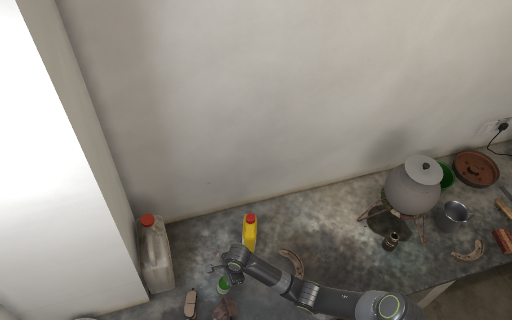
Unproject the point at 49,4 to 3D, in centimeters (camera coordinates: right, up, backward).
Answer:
(-43.8, 33.0, -86.6)

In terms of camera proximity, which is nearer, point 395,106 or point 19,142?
point 19,142

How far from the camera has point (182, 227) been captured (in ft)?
6.032

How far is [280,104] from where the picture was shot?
1460mm

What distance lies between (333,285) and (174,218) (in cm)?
74.9

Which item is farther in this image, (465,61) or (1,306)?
(465,61)

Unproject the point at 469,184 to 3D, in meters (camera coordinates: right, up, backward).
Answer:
(1.071, -0.123, -2.049)

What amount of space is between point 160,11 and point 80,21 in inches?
7.67

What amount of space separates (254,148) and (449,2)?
2.750 feet

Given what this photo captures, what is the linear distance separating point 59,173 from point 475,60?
154.1cm

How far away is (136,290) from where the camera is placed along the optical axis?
1.509 metres

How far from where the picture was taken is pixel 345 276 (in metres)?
1.737

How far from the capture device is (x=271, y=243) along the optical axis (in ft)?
5.948

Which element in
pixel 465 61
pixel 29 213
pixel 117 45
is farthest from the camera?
pixel 465 61

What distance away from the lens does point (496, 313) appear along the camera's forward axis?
2.402 m

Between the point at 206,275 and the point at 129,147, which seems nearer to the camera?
the point at 129,147

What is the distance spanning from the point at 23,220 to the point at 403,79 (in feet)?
4.420

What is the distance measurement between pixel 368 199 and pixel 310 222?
32.4 cm

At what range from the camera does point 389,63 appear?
146.9 cm

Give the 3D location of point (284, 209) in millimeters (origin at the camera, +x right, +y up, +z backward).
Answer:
(134, -233, -1924)

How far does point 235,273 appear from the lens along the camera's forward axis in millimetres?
1352

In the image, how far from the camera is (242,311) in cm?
162.5

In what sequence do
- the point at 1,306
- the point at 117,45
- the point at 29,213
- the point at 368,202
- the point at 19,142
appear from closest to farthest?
the point at 19,142 < the point at 29,213 < the point at 117,45 < the point at 1,306 < the point at 368,202
